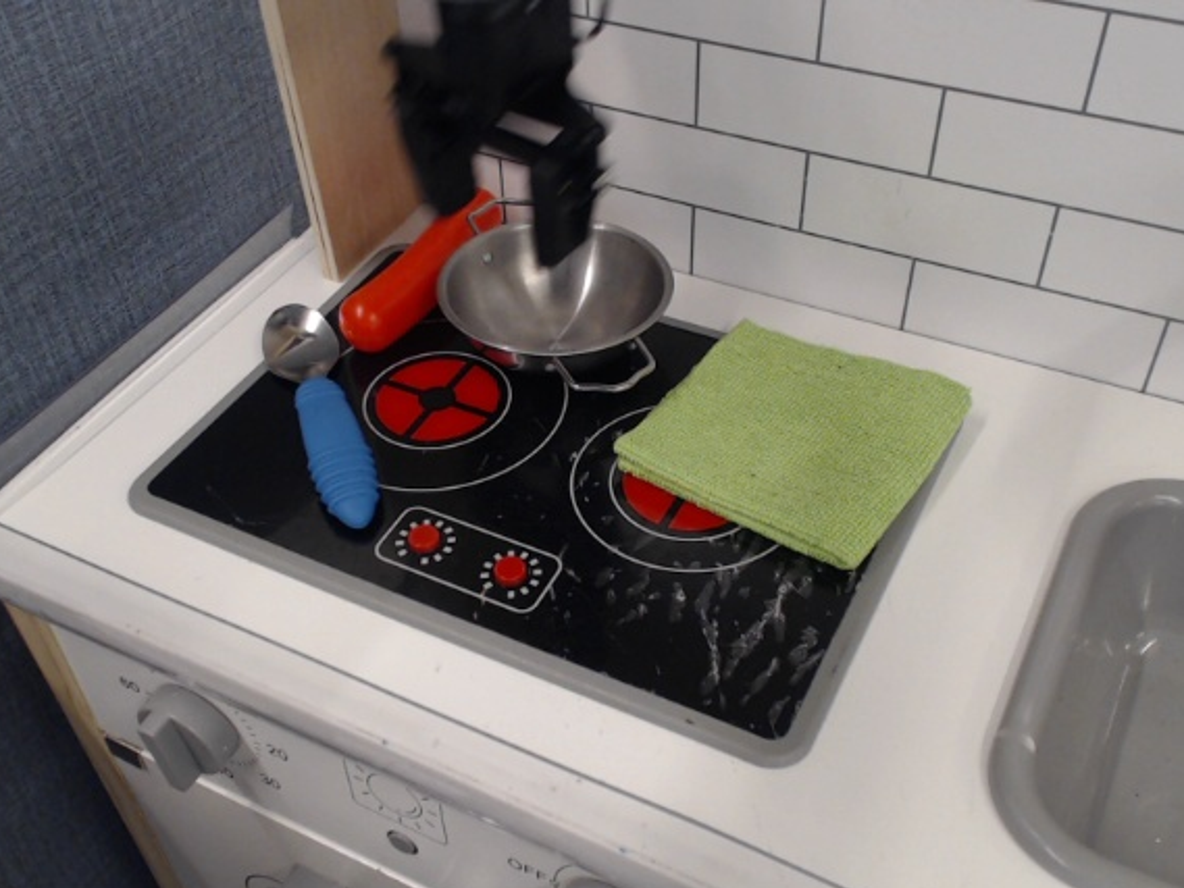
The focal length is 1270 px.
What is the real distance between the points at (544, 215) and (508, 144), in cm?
3.0
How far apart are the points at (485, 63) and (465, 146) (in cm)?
7.6
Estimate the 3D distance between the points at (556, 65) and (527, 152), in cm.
3.4
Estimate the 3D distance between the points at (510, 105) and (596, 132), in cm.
3.5
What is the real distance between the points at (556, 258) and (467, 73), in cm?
7.6
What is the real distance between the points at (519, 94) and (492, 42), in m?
0.03
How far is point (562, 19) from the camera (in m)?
0.46
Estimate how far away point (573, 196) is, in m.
0.47
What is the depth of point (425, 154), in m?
0.50
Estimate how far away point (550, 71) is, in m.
0.47
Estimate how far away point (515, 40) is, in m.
0.44
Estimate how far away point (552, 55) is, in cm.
46.1
